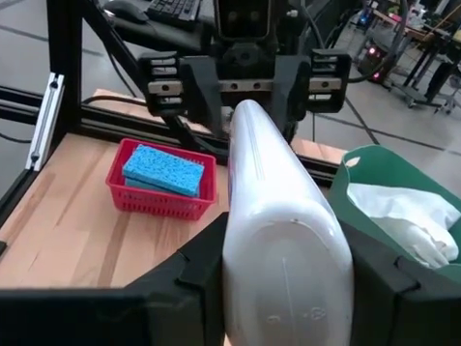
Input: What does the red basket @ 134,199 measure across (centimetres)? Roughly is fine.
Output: 15 centimeters.
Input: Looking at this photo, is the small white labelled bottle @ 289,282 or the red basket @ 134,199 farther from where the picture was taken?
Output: The red basket.
